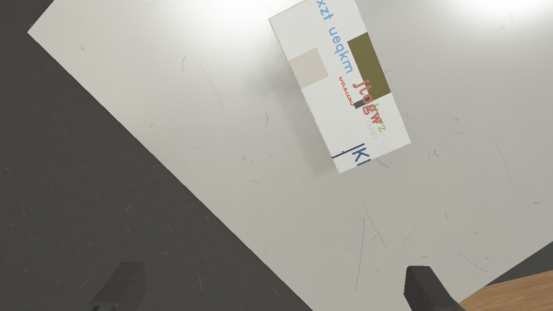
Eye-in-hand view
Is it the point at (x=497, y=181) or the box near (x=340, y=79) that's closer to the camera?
The box near (x=340, y=79), it seems.
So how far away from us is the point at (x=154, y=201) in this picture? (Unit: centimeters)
31.2 centimeters.
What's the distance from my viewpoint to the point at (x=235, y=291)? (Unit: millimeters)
334 millimeters.
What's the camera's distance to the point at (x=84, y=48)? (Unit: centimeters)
Around 27.6 centimeters.
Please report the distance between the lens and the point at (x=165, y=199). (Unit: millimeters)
Somewhere near 311 millimeters.
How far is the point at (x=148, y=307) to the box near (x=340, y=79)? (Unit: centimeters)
Looks like 25.8 centimeters.
